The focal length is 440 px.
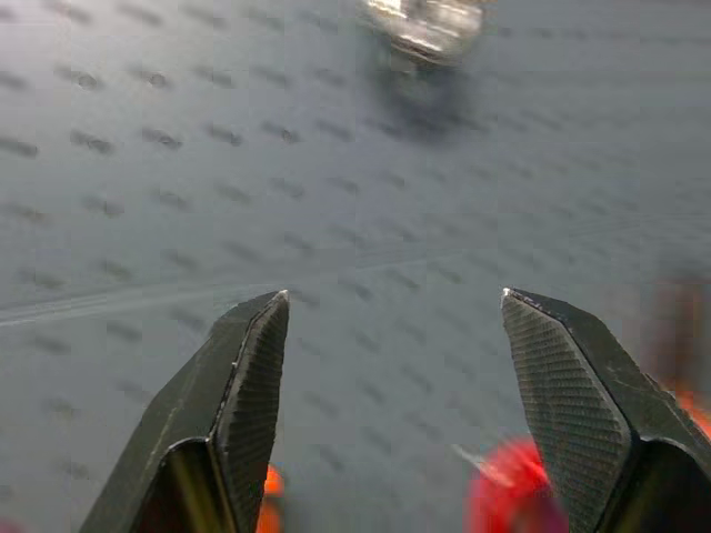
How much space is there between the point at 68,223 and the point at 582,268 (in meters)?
0.301

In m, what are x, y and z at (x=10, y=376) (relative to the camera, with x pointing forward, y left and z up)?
(0.183, 0.146, -0.046)

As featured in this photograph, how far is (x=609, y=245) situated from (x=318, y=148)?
21.9cm

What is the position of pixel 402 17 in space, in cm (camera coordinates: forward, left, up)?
(22.3, -2.4, 13.0)

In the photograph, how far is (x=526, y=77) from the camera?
271 mm

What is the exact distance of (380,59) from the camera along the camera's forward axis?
0.235 m

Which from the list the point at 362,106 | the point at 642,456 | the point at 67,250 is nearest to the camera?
the point at 642,456

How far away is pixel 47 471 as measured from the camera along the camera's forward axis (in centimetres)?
19.0

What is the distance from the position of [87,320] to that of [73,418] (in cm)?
4.4

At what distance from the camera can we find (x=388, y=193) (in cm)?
24.2

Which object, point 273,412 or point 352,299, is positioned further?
point 352,299

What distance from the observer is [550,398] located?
0.083 m

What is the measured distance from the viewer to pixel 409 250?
0.248 m

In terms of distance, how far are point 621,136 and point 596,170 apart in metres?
0.035

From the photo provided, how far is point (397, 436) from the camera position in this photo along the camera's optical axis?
25.0 cm

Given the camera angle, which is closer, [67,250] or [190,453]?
[190,453]

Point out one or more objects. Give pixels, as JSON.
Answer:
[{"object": "metal hook", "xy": [428, 28]}]

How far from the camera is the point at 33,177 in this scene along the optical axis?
0.183 meters
